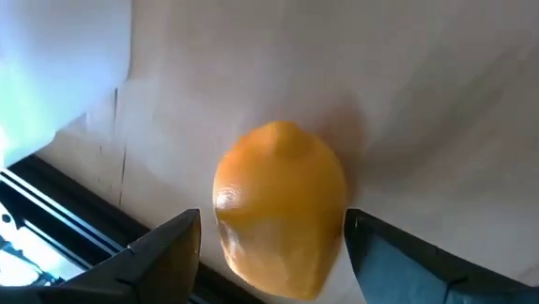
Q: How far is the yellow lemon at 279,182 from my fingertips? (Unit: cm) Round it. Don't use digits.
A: Two centimetres.
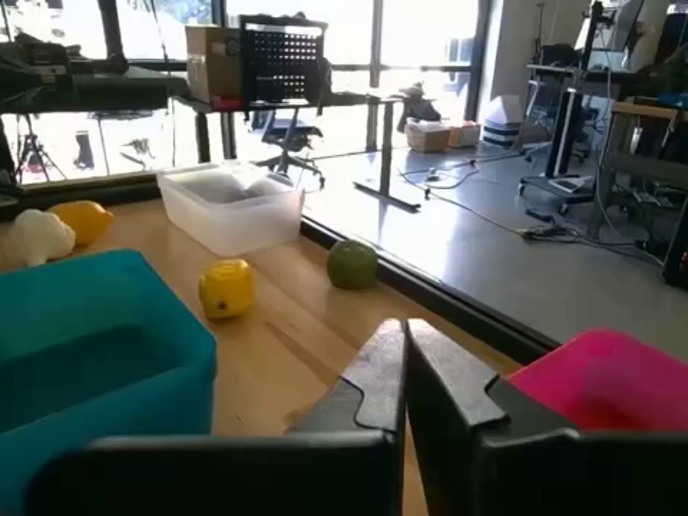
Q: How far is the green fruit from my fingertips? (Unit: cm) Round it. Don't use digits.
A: Thirty-five centimetres.
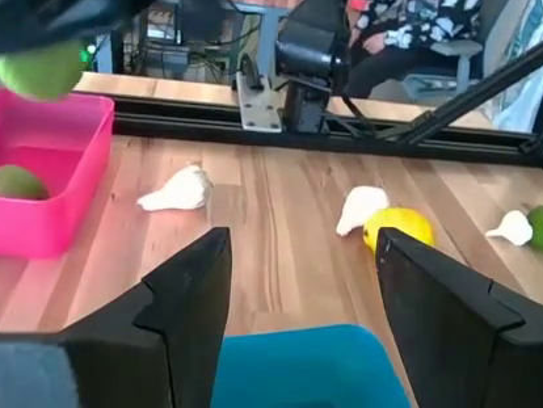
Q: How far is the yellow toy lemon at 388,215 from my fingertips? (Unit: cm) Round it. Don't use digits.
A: Thirty-one centimetres.
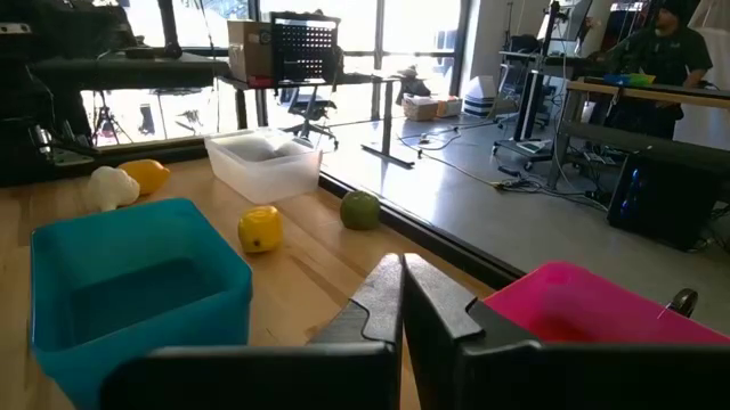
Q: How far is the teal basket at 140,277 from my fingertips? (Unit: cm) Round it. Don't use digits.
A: Thirty-five centimetres.
